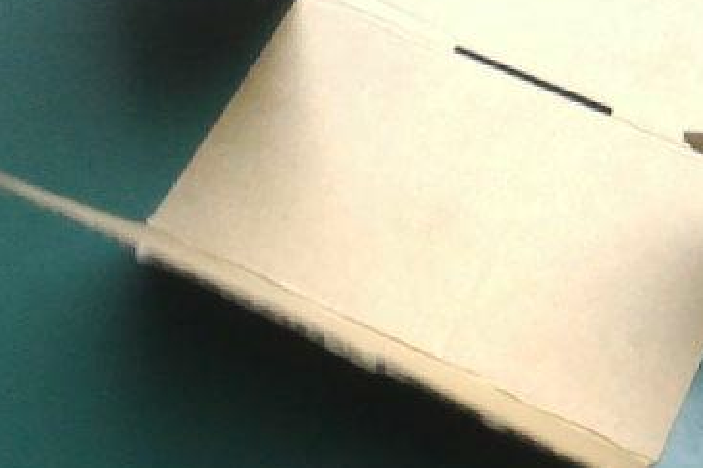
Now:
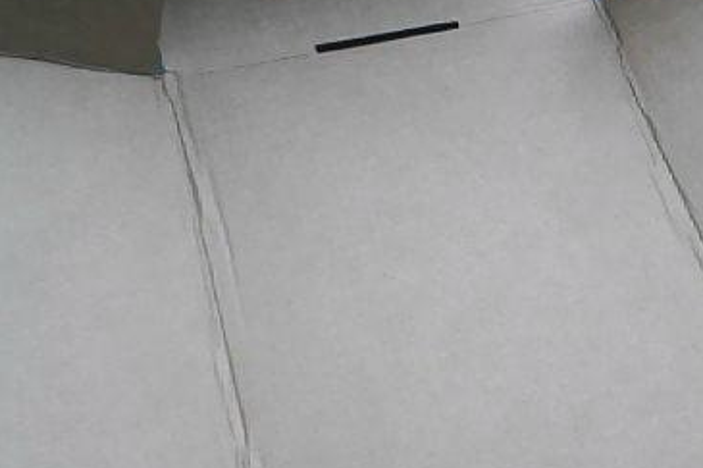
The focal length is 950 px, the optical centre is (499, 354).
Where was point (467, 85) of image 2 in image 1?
out of view
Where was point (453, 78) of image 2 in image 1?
out of view
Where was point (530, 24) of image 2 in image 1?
out of view
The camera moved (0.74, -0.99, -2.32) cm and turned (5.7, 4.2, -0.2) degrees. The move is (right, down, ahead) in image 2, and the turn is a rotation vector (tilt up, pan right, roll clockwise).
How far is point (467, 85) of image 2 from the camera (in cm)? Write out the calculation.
In image 1: out of view, so can't triangulate
Estimated depth ≈ 37.3 cm
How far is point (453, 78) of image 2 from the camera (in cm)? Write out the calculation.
In image 1: out of view, so can't triangulate
Estimated depth ≈ 37.4 cm
